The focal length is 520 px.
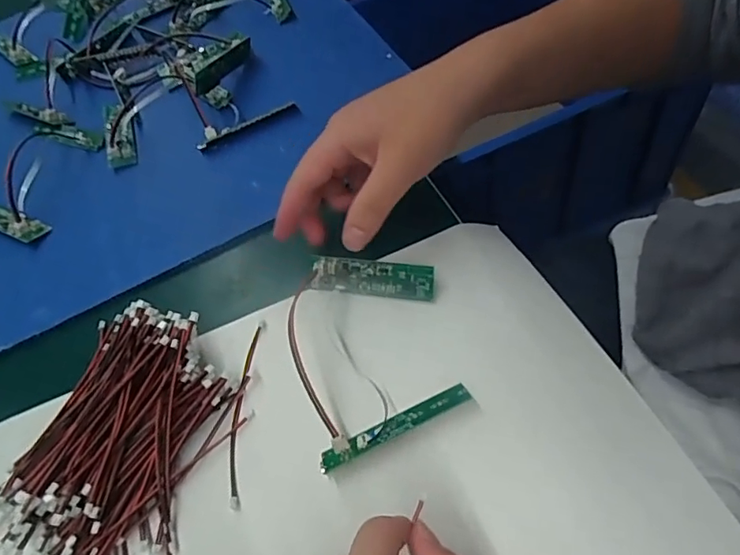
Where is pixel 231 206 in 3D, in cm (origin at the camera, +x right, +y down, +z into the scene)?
(-10.2, -5.3, 38.7)

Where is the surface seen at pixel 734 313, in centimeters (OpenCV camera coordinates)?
(21.4, 2.1, 30.8)

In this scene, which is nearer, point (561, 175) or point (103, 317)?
point (103, 317)

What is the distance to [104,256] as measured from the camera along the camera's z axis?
38.2 cm

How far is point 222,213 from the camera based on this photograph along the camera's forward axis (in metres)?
0.385

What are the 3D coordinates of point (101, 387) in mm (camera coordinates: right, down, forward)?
(-147, 60, 288)

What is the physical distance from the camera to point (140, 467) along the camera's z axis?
0.276m

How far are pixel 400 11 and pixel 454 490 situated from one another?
97.9 centimetres

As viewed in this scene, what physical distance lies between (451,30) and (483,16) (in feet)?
0.220

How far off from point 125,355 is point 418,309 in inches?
6.70

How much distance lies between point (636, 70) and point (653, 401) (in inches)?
8.86

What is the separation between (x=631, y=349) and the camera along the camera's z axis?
39.1cm

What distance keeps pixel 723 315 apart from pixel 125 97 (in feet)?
1.615

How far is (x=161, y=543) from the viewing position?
10.37 inches

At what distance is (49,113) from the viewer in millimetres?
461

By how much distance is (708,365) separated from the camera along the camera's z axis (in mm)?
329

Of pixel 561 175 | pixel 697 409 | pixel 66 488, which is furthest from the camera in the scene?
pixel 561 175

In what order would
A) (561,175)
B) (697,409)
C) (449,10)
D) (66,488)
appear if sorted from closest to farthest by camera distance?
(66,488) < (697,409) < (561,175) < (449,10)

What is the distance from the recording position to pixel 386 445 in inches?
10.48

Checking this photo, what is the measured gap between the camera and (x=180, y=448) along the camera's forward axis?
0.941ft

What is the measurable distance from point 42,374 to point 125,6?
404 mm

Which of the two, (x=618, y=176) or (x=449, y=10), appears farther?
(x=449, y=10)
